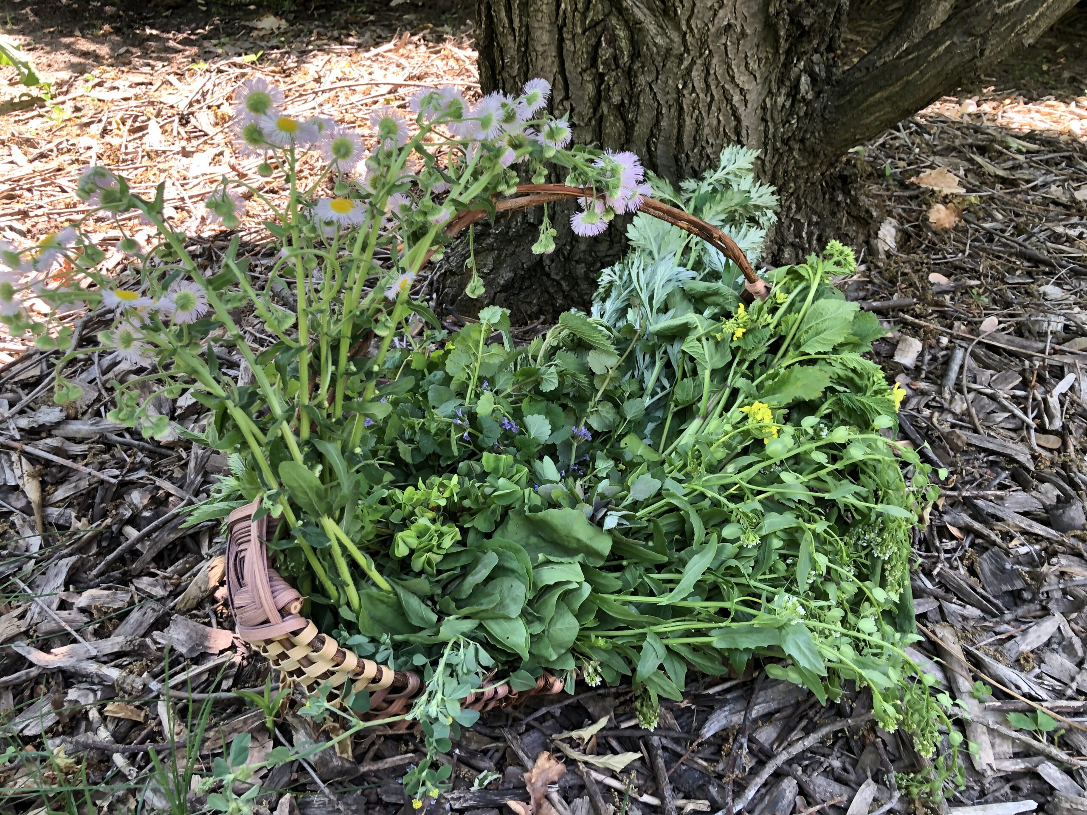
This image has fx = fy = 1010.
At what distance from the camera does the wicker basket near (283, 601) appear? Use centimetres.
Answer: Approx. 56.8 cm.
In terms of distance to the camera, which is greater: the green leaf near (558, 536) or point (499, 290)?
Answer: Point (499, 290).
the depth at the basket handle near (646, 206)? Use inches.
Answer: Approx. 25.6 in.
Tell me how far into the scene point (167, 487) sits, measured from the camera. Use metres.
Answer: Approx. 0.827 m.
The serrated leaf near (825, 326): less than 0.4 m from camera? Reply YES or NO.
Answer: NO.
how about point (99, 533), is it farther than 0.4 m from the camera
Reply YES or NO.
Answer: YES.
